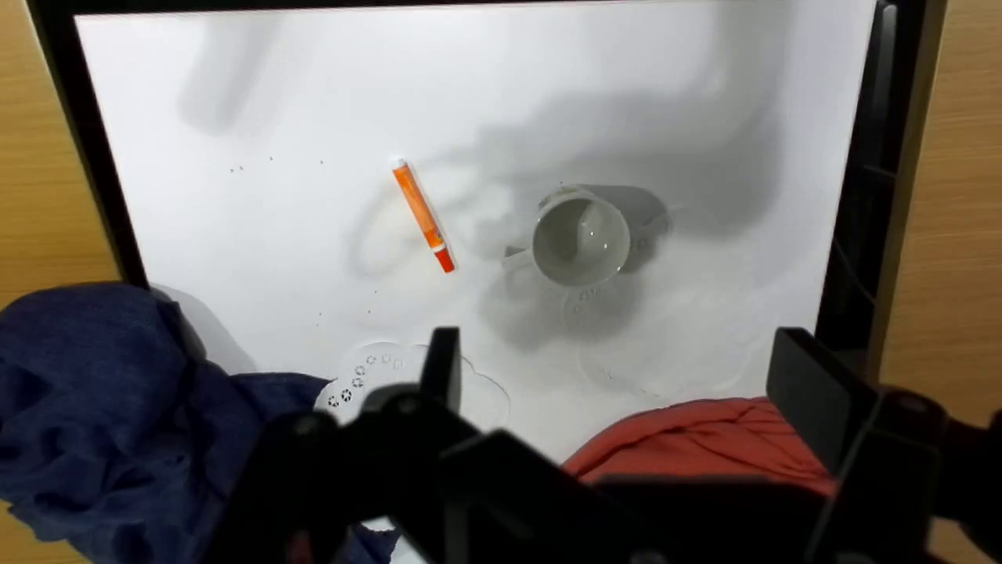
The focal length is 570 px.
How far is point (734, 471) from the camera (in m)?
0.68
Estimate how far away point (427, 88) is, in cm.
57.3
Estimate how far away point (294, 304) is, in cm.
65.4
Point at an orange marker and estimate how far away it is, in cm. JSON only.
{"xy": [423, 215], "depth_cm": 61.2}
